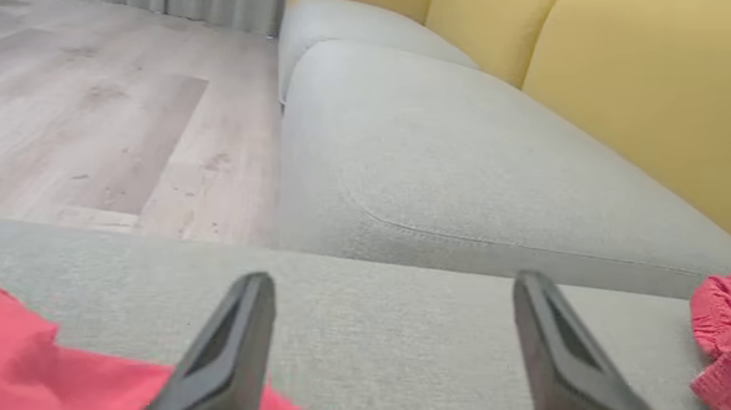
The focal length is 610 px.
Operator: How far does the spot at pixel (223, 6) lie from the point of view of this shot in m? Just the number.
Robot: 3.36
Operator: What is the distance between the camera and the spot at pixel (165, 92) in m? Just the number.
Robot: 1.97
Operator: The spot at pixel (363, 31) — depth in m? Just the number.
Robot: 1.79
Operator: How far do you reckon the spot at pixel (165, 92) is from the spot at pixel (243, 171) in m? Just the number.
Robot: 0.64
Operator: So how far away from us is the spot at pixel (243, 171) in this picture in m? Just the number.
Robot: 1.50
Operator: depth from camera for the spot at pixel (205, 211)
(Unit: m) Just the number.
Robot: 1.24
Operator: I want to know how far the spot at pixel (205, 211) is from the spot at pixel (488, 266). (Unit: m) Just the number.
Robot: 0.78
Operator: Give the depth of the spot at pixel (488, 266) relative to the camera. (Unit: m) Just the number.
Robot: 0.60
